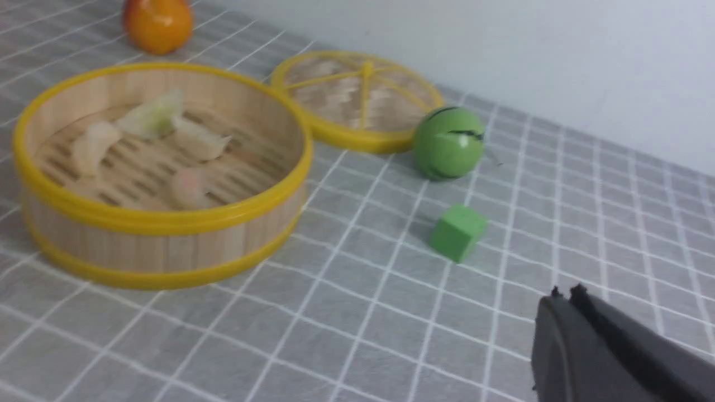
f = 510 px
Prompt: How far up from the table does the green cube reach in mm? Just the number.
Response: 36

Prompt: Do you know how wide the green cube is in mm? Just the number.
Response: 38

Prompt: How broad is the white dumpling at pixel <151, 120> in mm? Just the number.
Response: 33

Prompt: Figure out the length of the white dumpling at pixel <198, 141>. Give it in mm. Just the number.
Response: 46

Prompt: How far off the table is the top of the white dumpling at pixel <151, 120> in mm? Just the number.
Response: 66

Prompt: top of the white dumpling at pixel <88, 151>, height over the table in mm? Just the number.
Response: 56

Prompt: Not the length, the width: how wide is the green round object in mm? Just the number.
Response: 71

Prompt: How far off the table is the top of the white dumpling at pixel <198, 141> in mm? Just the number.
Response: 53

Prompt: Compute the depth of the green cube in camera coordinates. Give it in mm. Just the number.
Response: 449

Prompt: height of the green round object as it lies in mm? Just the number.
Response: 80

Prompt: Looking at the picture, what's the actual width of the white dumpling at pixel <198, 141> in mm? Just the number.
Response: 29

